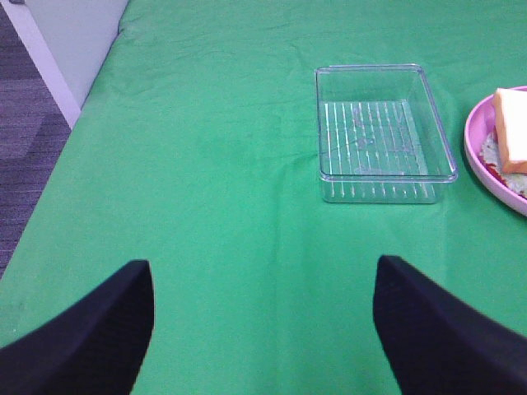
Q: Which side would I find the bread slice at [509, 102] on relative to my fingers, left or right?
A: right
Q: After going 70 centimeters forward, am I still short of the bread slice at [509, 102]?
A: nope
